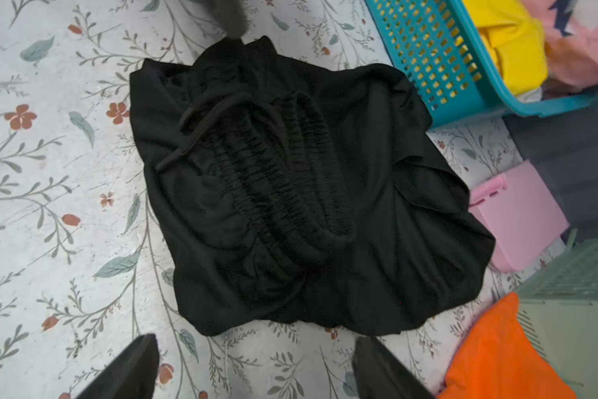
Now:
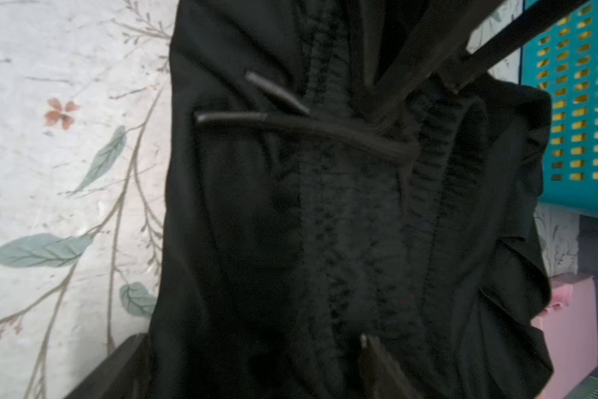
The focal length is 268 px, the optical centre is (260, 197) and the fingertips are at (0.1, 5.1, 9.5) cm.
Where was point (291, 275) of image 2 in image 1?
[236, 216]
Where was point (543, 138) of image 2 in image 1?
[406, 86]
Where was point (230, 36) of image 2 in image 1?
[157, 118]
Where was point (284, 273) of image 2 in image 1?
[231, 217]
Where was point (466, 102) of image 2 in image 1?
[294, 95]
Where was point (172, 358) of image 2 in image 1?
[189, 291]
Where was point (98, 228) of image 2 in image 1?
[141, 247]
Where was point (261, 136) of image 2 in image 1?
[188, 158]
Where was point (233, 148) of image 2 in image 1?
[179, 173]
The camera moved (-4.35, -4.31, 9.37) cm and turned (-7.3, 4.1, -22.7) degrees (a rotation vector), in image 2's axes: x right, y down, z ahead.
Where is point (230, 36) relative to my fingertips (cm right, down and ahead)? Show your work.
Match in image 1: (157, 118)
Lens distortion: small, but non-square pixels can throw off triangulation
Depth: about 10.7 cm
Right of the camera: about -1.2 cm
Down from the camera: about -6.0 cm
Offset = (right, down, depth) - fingertips = (-1.2, -6.0, 10.7) - (0.1, 5.1, 9.5) = (-1.3, -11.1, 1.2) cm
Is that point where the fingertips would close? no
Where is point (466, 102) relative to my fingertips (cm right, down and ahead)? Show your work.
Match in image 1: (294, 95)
Lens distortion: small
Without the rotation = (294, 95) rotated by (7.3, -4.1, 22.7) degrees = (321, 75)
Parallax in x = 321 - 466 = -145 px
Pixels from centre = 321 - 260 = 61 px
Depth = (focal length * move right - pixels from centre * move ahead) / parallax = (268 * (-4.35) - 61 * 9.37) / (-145) = (-1165.8 - 571.57) / (-145) = -1737.37 / (-145) = 12.0 cm
Right of the camera: about 9.3 cm
Down from the camera: about -4.0 cm
Offset = (right, down, depth) - fingertips = (9.3, -4.0, 12.0) - (0.1, 5.1, 9.5) = (9.2, -9.1, 2.5) cm
Is that point where the fingertips would close? no
